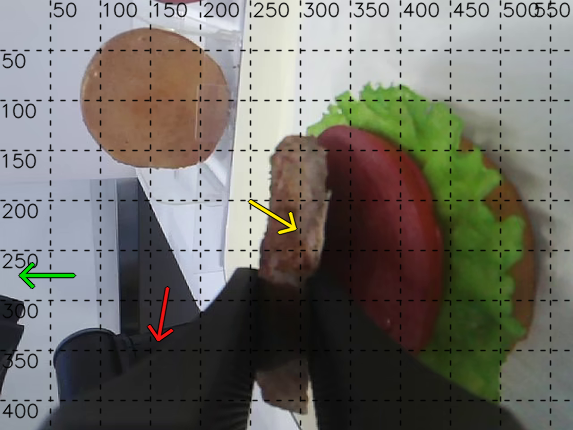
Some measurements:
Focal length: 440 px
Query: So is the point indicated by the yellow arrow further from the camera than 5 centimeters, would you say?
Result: yes
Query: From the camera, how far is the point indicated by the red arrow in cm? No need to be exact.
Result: roughly 43 centimeters
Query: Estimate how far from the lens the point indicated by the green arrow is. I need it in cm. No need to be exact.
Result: roughly 117 centimeters
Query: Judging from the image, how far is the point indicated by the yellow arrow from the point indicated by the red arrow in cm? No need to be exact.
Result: roughly 37 centimeters
